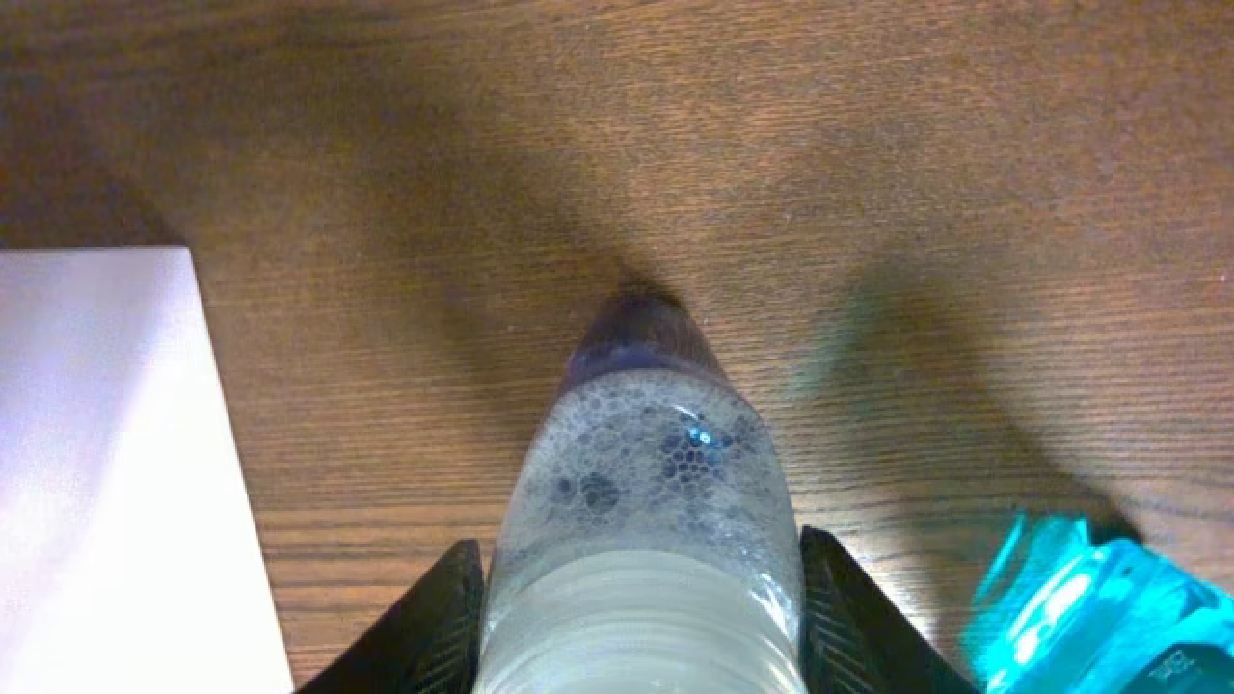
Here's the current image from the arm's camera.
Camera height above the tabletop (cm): 18.2
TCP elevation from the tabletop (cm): 9.5
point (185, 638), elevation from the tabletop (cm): 3.9
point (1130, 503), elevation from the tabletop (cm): 0.0
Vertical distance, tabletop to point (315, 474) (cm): 0.0
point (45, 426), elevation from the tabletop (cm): 6.0
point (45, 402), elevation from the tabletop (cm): 5.8
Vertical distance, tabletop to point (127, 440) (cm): 4.1
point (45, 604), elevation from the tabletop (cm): 7.0
